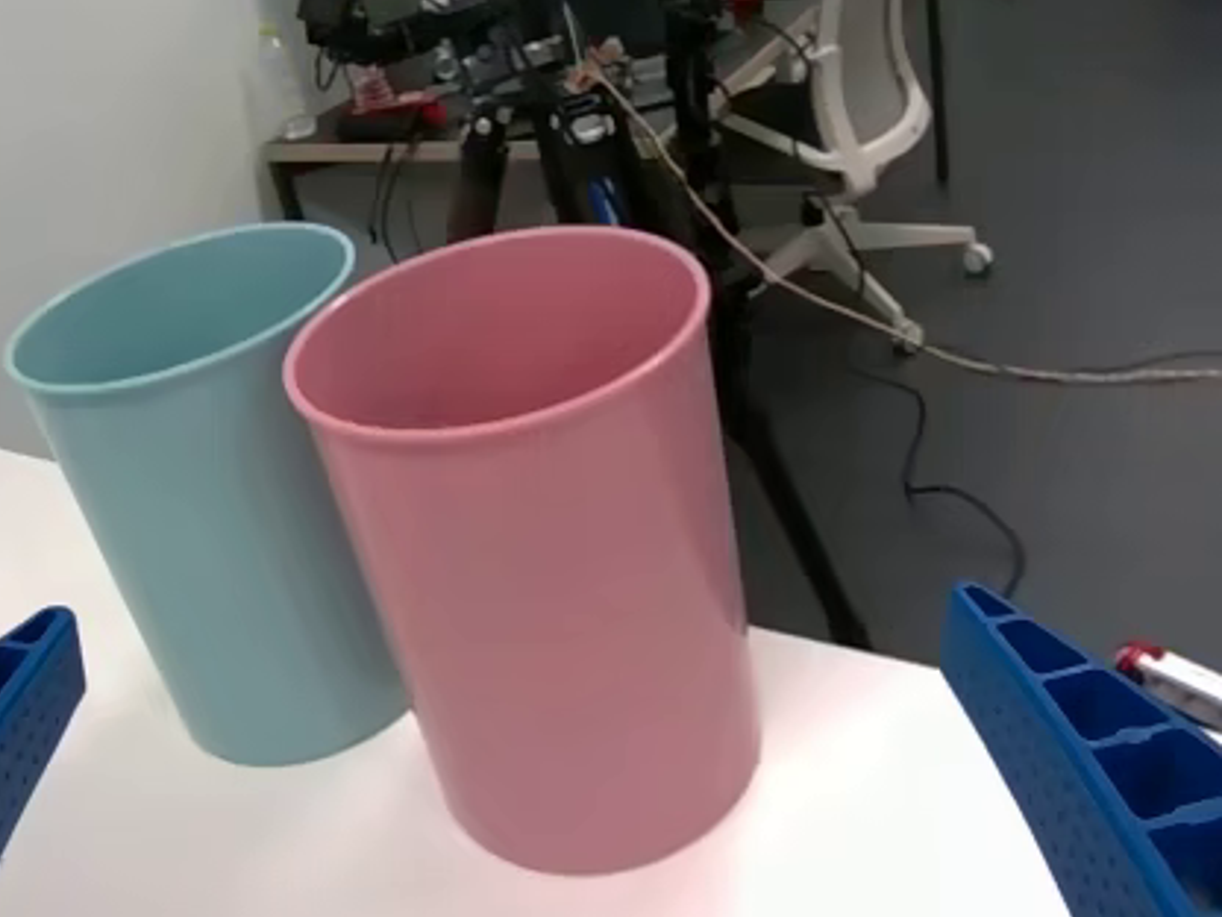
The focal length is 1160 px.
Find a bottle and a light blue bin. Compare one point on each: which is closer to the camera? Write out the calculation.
Bottle: at (280, 95), depth ~ 212.5 cm
Light blue bin: at (165, 407), depth ~ 46.9 cm
Comparison: 46.9 < 212.5
Closer to the camera: light blue bin
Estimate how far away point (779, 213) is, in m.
2.700
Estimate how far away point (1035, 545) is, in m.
1.757
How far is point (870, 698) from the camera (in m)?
0.520
